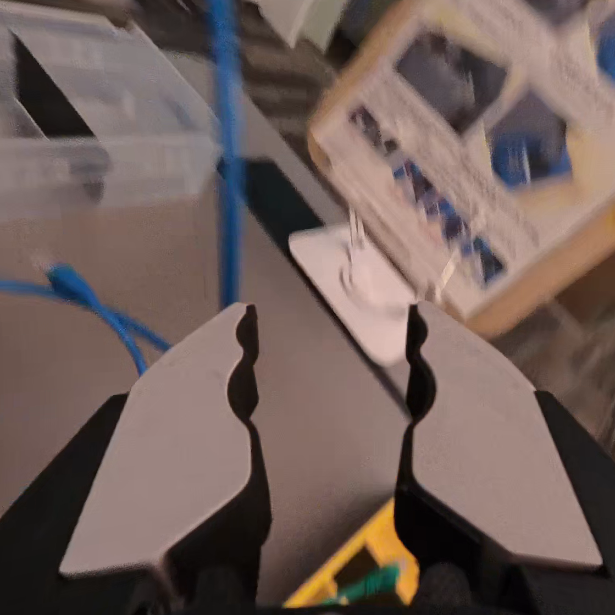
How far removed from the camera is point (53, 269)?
1.437ft

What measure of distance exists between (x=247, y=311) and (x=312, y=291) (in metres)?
0.478

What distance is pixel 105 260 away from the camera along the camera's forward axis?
48.6cm

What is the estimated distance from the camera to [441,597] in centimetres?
5.4

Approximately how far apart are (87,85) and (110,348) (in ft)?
1.218

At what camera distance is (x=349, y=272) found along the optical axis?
64.7cm

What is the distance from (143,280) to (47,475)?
437 millimetres

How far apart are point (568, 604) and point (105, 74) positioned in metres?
0.699

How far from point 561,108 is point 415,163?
14.6 centimetres

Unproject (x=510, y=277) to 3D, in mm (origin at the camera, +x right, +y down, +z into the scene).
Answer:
(209, -29, 442)

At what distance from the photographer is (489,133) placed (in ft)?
1.478

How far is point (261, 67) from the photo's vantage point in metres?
2.842

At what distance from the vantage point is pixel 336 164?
53.1 centimetres

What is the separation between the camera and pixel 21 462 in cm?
33.7

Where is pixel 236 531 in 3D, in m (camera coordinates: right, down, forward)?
(-0.011, 0.036, 0.070)

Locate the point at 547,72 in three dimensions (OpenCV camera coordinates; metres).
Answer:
(0.231, -0.223, 0.423)

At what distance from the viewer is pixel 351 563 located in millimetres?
328
